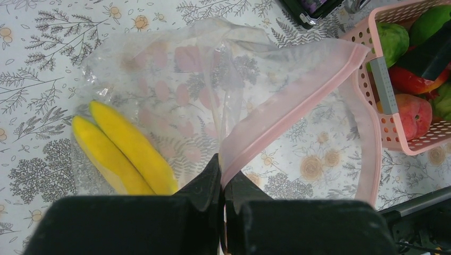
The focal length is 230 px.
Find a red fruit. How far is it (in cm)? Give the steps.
Location: (414, 106)
Opposite edges: (411, 95), (422, 136)
Size in the image = √((422 - 411)² + (136 - 95)²) = 42 px
Actual size ≈ 6.4 cm
Depth = focal length · actual size / size in the image = 230 · 6.4 / 42 = 35.0 cm
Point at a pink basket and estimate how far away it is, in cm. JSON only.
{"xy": [401, 13], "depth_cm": 34.4}
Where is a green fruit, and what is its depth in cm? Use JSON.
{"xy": [433, 18], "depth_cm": 35.4}
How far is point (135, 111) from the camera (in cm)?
32.5
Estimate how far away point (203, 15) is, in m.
0.347
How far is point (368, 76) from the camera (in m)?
0.334
